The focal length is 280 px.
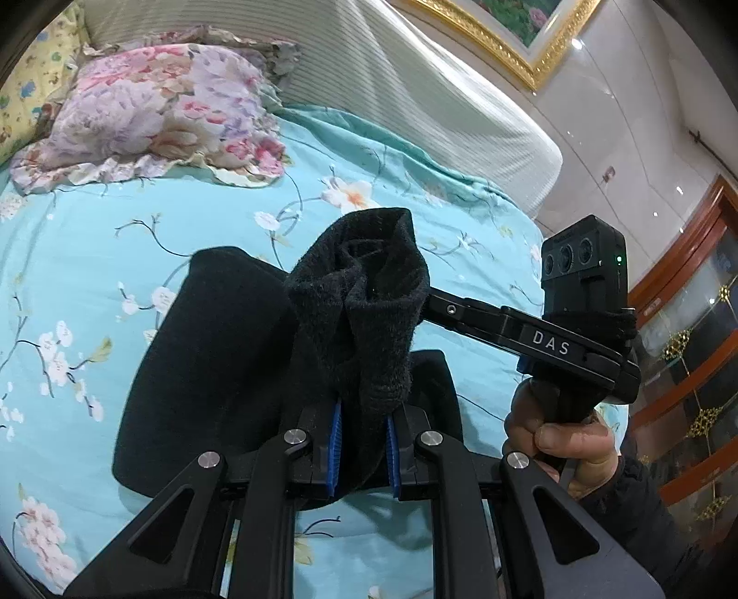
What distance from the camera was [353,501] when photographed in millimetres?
182

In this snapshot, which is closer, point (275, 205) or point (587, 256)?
point (587, 256)

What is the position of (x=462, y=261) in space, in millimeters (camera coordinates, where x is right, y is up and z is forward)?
(165, 83, 452)

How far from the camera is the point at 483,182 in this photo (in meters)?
0.644

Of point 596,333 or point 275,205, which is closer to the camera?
point 596,333

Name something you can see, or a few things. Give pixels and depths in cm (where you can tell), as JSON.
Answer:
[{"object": "black pants", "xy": [217, 350]}, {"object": "pink flowered pillow", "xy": [151, 110]}, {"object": "striped headboard", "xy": [415, 78], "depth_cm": 43.4}, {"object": "turquoise flowered bedspread", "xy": [138, 216], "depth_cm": 23.4}, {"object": "wooden cabinet", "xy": [692, 368]}]

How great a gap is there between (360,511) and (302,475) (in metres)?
0.157

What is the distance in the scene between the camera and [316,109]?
1.410 ft

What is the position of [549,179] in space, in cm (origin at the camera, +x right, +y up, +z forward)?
(63.8, 45.6, 75.0)

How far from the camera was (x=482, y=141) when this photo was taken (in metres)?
0.599

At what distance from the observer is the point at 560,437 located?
134mm

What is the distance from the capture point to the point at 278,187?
375mm

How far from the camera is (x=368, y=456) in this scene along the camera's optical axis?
0.109 m

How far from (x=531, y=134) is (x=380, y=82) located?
1.719 ft

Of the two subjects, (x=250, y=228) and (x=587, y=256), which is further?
(x=250, y=228)

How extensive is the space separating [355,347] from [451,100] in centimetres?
66.1

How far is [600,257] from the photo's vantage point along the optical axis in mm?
124

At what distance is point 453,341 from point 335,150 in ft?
1.286
